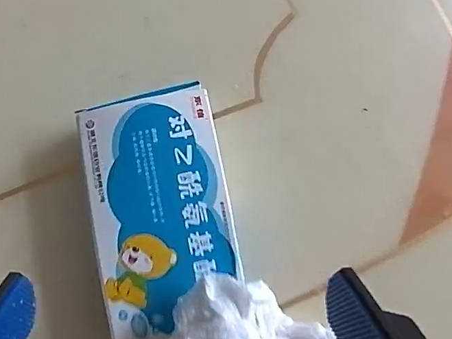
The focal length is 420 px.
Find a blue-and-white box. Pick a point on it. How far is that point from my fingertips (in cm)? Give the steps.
Where the fingertips would meet: at (183, 276), depth ≈ 13.1 cm
Blue-and-white box: at (155, 178), depth ≈ 18.2 cm
Forward = object depth − fingertip depth = 18.2 − 13.1 = 5.1 cm
Right of the fingertips ≈ -1.2 cm
Down from the fingertips ≈ -2.9 cm
Straight-line distance = √(forward² + right² + down²) = √(5.1² + (-1.2)² + (-2.9)²) = 6.0 cm
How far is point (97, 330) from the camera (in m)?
0.194
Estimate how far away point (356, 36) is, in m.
0.219
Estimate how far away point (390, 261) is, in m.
0.198
